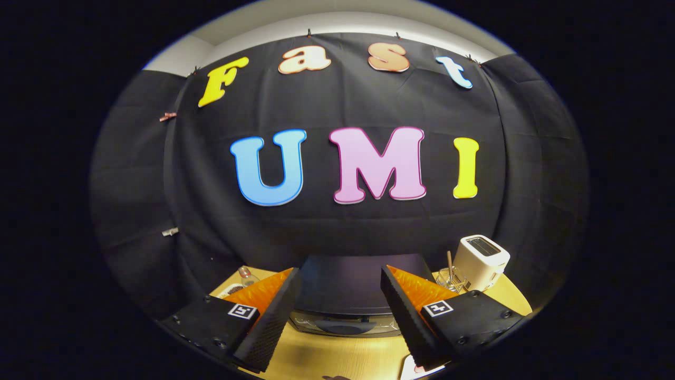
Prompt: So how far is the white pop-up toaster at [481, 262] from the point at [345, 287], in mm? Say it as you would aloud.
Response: four hundred two millimetres

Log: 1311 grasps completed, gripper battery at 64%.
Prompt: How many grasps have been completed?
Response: 1311 grasps have been completed.

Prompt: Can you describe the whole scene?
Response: A wide fisheye view shows a wooden table in front of a black cloth backdrop decorated with colorful letters. Two gripper fingers with orange parts and black-and-white markers reach in from the bottom. A white appliance with a dark slot on top stands on the right side of the table.

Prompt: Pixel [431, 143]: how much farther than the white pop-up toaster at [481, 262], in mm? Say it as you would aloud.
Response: two hundred thirty-two millimetres

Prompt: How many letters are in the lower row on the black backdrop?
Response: Three letters

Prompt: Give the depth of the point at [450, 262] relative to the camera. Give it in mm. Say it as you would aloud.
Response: four hundred forty-five millimetres

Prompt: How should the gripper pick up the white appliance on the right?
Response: Grip it firmly by its outer sides, keep it upright, and avoid the opening on top.

